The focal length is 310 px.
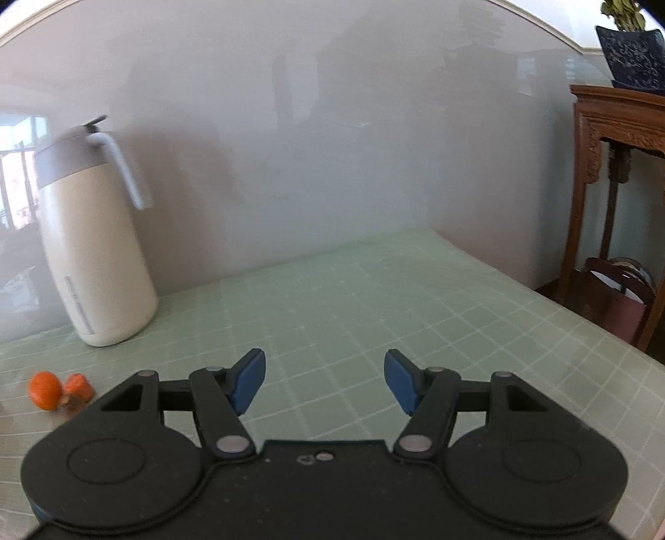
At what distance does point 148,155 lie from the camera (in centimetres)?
35.4

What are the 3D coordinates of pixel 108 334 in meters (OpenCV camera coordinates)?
(-0.256, 0.060, 0.299)

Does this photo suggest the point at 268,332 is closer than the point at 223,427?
No

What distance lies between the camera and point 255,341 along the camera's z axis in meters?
0.30

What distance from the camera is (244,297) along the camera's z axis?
38.1cm

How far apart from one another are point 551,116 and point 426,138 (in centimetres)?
46.2

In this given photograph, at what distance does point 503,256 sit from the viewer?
0.66 meters

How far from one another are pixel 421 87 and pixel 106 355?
2.026 ft

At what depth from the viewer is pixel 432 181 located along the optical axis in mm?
516

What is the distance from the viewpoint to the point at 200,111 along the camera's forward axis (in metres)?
0.36

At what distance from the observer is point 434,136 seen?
1.589ft

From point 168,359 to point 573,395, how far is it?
372 millimetres

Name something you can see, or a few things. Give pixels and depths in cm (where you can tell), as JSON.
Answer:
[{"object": "green grid mat", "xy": [374, 299], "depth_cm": 34.7}, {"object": "jug", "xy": [91, 245], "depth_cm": 26.7}, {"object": "wooden stand", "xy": [615, 175]}]

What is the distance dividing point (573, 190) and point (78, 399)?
903mm

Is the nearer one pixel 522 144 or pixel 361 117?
pixel 361 117

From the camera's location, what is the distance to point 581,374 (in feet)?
0.62

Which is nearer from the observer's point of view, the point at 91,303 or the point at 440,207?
the point at 91,303

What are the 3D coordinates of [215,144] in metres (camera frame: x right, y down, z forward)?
(-0.153, -0.194, 0.383)
